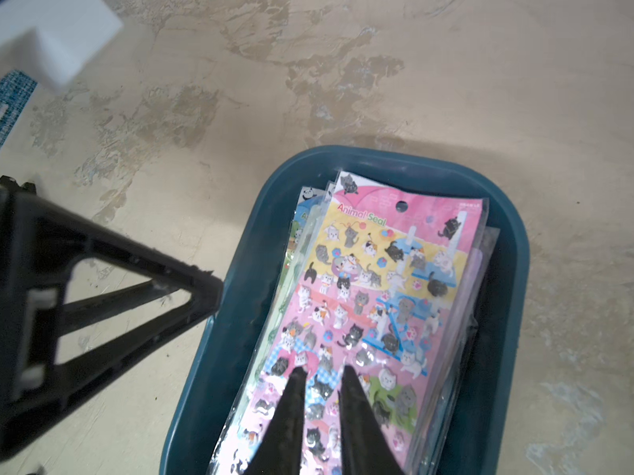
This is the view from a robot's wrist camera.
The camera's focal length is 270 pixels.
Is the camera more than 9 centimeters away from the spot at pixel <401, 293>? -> yep
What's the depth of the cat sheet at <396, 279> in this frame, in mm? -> 171 millimeters
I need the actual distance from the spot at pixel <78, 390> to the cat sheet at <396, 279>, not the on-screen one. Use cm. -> 15.4 centimeters
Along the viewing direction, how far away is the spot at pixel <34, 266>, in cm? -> 7.9 centimeters
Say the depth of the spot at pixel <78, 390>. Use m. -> 0.090 meters
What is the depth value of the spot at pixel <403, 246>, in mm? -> 174 millimeters
